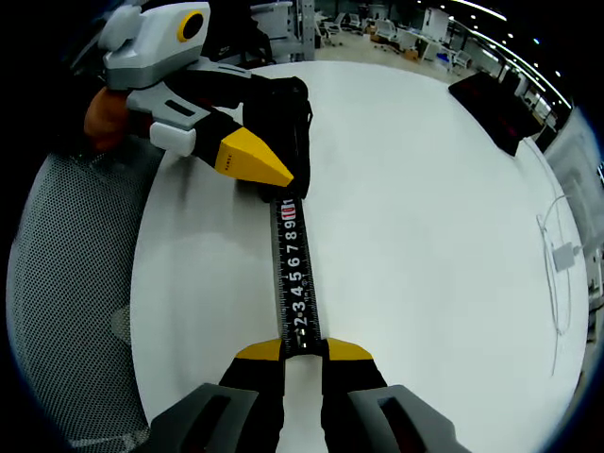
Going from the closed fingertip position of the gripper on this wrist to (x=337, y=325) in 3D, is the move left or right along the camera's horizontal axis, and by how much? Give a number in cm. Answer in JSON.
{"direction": "right", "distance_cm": 2.0}

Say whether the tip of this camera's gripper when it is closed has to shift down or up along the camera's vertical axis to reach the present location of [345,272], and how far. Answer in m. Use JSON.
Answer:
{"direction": "up", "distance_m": 0.038}

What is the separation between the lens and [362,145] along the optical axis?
19.5 cm

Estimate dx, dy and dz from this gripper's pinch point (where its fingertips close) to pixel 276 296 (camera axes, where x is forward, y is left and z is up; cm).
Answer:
(1.4, 2.3, 2.0)

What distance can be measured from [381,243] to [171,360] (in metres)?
0.203

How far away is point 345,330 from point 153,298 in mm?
167

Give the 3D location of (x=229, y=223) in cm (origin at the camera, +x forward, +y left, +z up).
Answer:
(16.4, 6.4, 1.4)

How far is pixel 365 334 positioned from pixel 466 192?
0.199 metres

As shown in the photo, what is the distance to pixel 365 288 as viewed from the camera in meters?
0.140

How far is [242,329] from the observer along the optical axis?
0.429 feet

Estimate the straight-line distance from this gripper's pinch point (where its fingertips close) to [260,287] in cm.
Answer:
4.8

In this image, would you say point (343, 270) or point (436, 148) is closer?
point (343, 270)

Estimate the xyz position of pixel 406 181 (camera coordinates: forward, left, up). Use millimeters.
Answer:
(176, -103, 58)

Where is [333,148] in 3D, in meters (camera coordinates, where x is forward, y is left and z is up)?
(0.193, -0.031, 0.096)

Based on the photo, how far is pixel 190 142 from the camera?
0.097m

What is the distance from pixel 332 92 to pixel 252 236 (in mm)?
255

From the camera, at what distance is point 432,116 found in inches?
9.12

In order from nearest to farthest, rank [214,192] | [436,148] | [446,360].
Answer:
[446,360]
[214,192]
[436,148]

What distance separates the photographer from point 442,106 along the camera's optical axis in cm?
25.4

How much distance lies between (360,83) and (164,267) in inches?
15.58

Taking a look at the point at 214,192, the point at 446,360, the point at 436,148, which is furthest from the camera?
the point at 436,148

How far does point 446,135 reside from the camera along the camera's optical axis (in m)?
0.213

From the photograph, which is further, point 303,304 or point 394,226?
point 394,226

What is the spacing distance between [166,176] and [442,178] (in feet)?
1.068

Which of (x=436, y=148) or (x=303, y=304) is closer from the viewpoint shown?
(x=303, y=304)

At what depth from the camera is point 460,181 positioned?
17.9cm

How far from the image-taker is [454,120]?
0.236 meters
